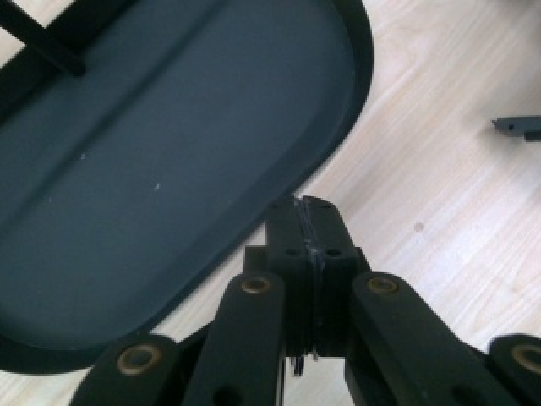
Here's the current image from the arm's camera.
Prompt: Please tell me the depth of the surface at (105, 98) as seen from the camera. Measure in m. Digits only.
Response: 0.221

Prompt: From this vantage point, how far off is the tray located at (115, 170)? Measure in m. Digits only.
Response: 0.222

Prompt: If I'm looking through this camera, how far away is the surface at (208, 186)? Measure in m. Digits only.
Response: 0.229

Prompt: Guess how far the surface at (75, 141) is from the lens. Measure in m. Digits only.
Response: 0.219

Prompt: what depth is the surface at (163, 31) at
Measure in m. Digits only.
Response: 0.224

